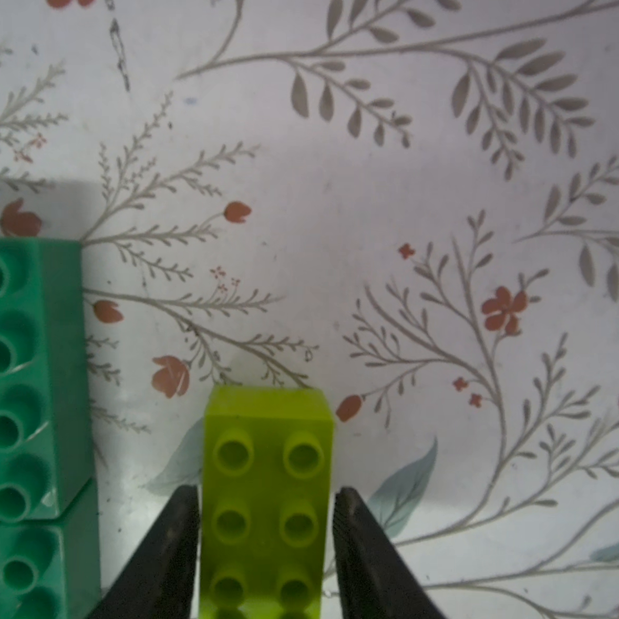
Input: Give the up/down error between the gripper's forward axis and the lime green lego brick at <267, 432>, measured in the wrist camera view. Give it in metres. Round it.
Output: Up 0.03 m
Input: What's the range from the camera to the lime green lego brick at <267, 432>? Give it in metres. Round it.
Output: 0.08 m
